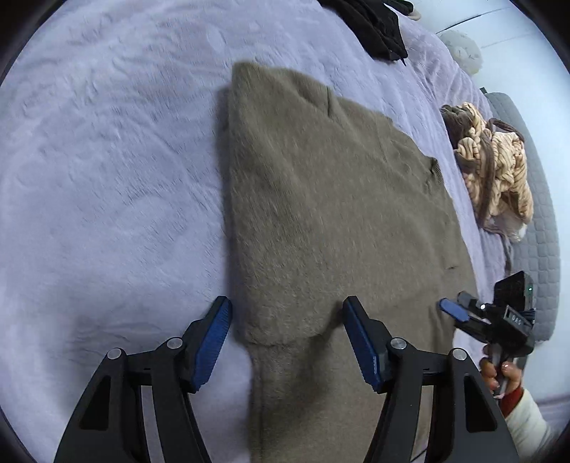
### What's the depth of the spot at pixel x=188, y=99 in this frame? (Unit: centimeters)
9.8 centimeters from the camera.

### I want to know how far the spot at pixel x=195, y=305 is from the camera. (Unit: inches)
That's 3.8 inches.

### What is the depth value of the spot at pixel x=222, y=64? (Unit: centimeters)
The depth is 10.7 centimeters.

